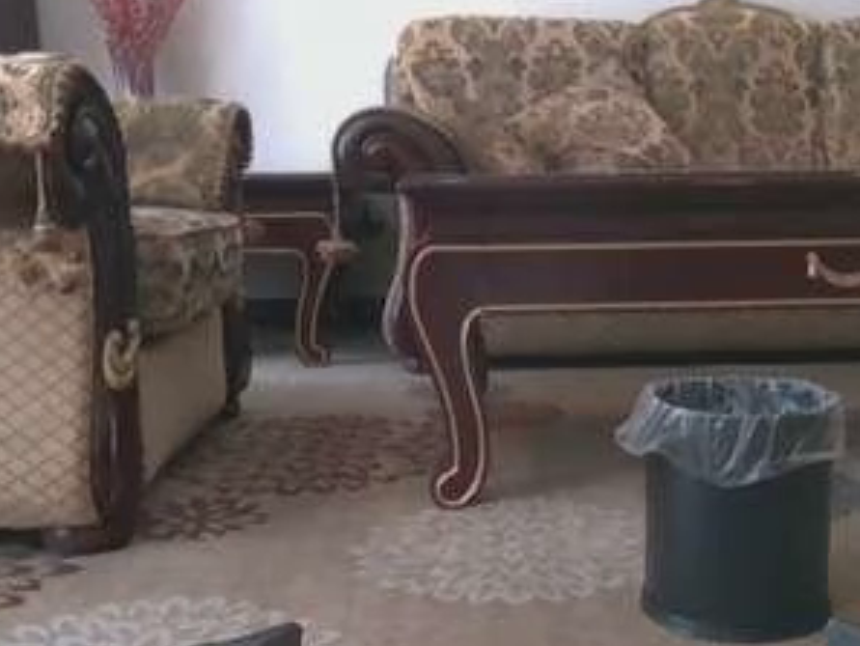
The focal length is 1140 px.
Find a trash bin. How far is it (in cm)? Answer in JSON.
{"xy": [739, 453], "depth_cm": 121.0}
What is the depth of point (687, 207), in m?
1.696
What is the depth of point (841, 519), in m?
1.682
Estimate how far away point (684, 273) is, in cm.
172.8
